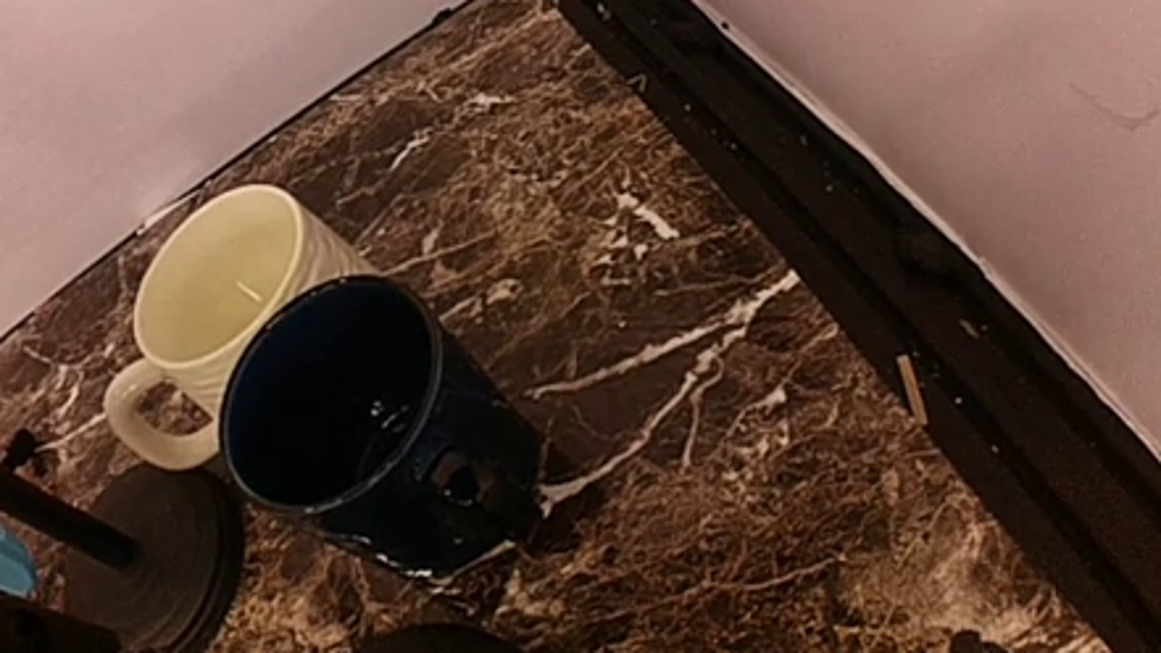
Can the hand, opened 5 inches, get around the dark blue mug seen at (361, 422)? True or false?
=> True
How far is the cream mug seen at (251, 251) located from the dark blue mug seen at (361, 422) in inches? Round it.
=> Somewhere around 4 inches.
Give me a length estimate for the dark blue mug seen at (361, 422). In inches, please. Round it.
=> About 5 inches, I think.
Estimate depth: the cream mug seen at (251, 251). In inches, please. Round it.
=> Approximately 15 inches.
